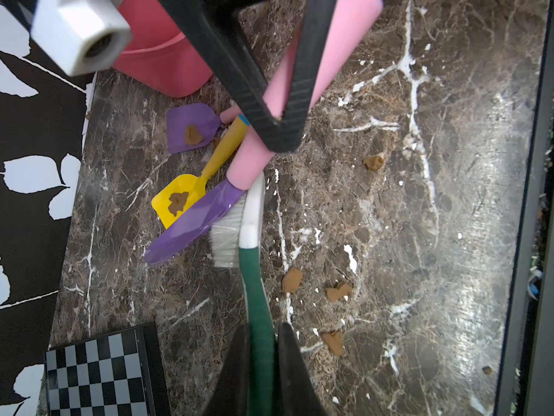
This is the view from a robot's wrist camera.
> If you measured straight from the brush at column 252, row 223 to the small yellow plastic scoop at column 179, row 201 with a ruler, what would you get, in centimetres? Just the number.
26.8
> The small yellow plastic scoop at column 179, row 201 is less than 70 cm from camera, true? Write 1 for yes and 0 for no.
1
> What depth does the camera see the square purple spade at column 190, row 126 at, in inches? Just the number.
14.0
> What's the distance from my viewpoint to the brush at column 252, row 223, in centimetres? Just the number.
12.7
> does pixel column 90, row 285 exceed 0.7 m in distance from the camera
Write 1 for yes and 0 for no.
0
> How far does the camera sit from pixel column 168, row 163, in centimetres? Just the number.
38.8
